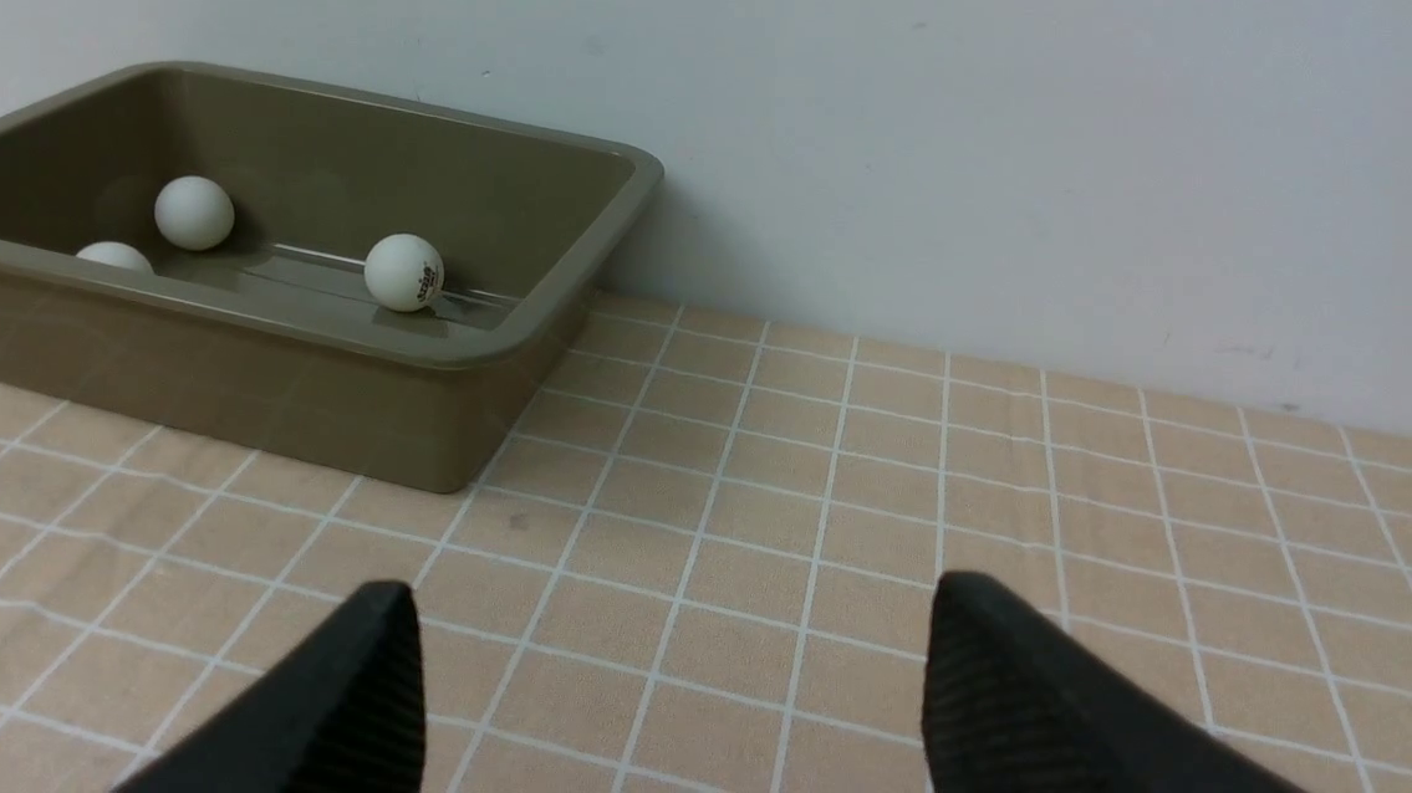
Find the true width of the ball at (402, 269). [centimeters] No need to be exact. 4 cm
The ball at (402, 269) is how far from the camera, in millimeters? 570 mm from the camera.
